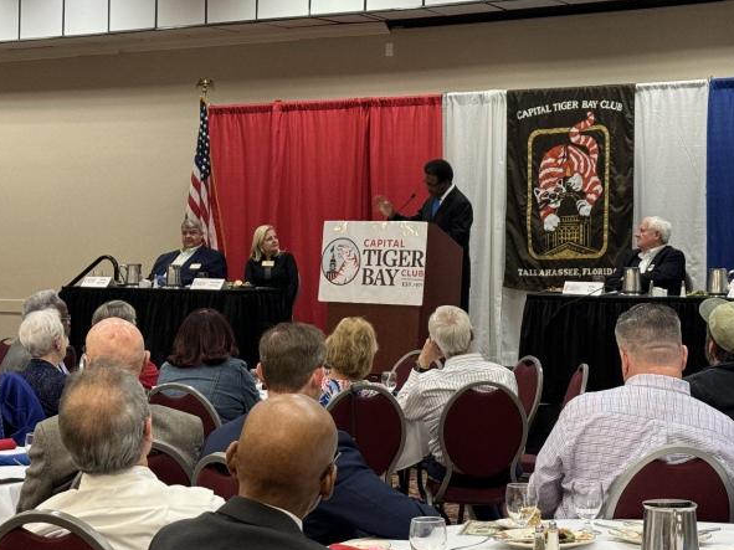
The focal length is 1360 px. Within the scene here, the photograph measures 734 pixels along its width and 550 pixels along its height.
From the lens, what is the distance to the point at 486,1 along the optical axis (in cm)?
1125

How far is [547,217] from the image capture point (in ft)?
37.6

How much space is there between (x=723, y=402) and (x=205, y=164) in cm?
935

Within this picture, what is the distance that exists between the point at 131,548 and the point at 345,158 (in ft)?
32.3

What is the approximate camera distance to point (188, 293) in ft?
38.0

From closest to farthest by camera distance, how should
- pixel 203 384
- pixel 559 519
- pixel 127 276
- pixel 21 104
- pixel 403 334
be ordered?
pixel 559 519
pixel 203 384
pixel 403 334
pixel 127 276
pixel 21 104

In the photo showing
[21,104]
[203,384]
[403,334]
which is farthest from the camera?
[21,104]

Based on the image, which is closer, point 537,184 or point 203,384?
point 203,384

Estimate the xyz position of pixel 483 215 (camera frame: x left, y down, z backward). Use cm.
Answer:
(-102, -52, -1187)

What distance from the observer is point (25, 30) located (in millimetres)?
14083

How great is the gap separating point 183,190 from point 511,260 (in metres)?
4.03

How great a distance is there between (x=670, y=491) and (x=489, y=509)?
9.49 feet

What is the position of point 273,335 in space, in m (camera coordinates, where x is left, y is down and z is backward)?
(0.27, 0.18, -3.96)

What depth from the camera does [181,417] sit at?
4.50 meters

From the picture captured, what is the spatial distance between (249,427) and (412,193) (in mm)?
9958

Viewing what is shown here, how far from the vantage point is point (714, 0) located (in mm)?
10670

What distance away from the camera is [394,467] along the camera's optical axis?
19.4 ft

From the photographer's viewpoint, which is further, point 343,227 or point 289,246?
point 289,246

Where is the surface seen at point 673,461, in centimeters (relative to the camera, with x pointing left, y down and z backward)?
(-84, 51, -369)

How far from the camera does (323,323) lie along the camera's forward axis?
12488mm

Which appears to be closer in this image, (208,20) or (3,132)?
(208,20)

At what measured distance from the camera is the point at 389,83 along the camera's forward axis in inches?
499

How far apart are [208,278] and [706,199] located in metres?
4.26
